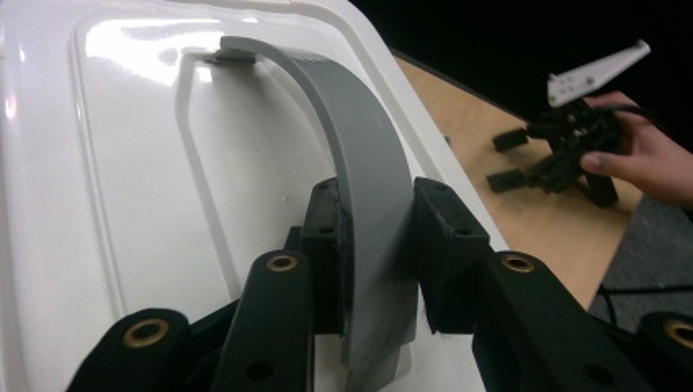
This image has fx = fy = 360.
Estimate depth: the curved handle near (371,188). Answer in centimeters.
9.0 centimeters from the camera.
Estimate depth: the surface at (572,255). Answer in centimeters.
36.5 centimeters from the camera.
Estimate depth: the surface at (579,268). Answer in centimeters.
35.5 centimeters from the camera.
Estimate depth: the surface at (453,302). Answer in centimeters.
8.0 centimeters from the camera.
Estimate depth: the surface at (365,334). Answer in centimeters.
8.4 centimeters from the camera.
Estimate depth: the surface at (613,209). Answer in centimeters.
41.4 centimeters from the camera.
